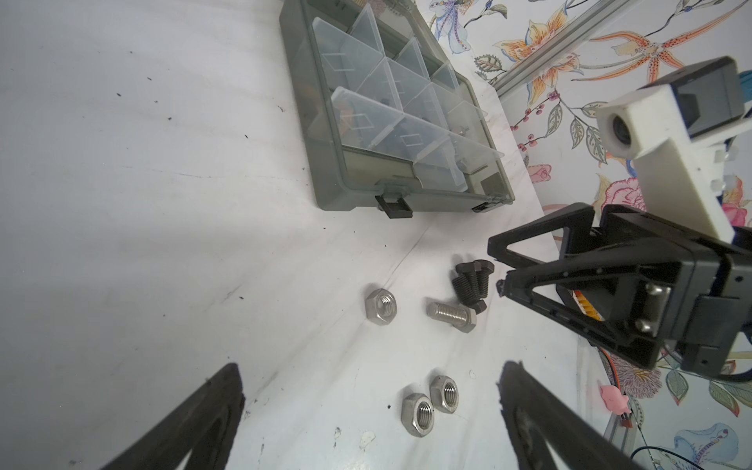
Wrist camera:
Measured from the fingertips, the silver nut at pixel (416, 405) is 13.1 centimeters away.
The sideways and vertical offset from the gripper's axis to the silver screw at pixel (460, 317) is 8.9 centimeters right and 10.1 centimeters down.
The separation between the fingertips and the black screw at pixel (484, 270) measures 25.3 centimeters.
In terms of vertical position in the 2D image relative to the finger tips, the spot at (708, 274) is further up.
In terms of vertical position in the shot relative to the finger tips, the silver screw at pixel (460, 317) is further up.
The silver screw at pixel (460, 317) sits 18.9 centimeters from the gripper's fingertips.
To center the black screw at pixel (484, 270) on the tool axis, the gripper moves 13.5 centimeters right and 9.2 centimeters down.
